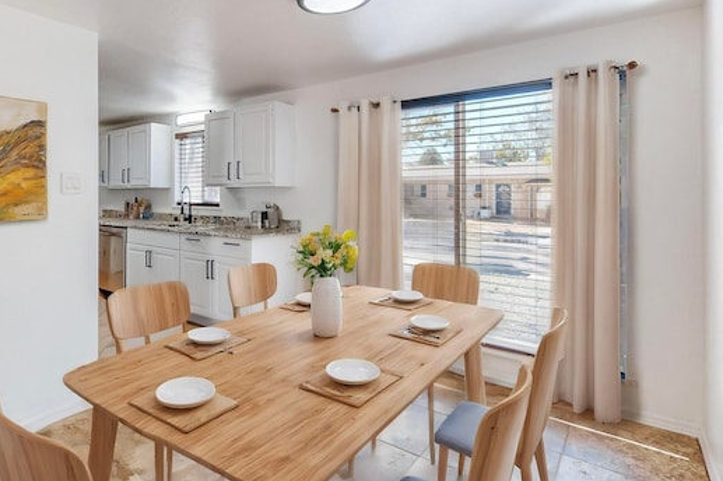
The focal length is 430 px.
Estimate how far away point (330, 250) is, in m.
1.70
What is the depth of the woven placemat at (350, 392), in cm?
122.1
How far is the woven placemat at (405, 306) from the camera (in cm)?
216.6
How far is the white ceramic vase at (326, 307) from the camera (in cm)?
167.1
